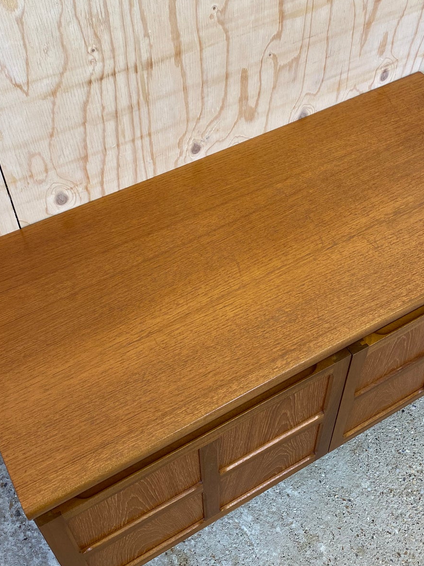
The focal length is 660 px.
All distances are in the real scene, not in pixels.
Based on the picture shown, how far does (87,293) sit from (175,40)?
456mm

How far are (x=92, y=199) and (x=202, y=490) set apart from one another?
57cm

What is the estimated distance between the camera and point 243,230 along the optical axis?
1.22m

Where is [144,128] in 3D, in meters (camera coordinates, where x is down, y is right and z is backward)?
(-0.29, -0.12, -1.22)

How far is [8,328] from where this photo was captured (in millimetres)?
1104

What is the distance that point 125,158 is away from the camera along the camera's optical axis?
4.08ft

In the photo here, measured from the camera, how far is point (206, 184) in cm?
130

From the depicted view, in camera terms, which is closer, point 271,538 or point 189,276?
point 189,276

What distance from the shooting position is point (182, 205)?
127 cm

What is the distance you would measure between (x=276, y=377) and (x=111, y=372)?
0.84ft

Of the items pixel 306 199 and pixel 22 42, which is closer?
pixel 22 42

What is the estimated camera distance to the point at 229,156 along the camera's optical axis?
4.44ft

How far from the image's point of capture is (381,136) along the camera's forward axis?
1.38m

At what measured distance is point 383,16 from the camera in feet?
4.35

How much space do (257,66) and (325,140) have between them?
227 mm

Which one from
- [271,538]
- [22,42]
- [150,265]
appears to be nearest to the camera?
[22,42]

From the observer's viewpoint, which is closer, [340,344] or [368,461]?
[340,344]

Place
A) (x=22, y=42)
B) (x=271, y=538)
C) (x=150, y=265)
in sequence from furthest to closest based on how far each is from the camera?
(x=271, y=538) → (x=150, y=265) → (x=22, y=42)

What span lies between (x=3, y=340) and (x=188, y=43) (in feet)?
1.92

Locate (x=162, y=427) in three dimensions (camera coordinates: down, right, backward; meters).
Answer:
(0.21, -0.07, -0.99)

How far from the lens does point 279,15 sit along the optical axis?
1.19m

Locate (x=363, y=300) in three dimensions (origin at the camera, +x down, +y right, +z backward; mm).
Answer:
(30, 258, -1120)

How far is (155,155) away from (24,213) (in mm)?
267
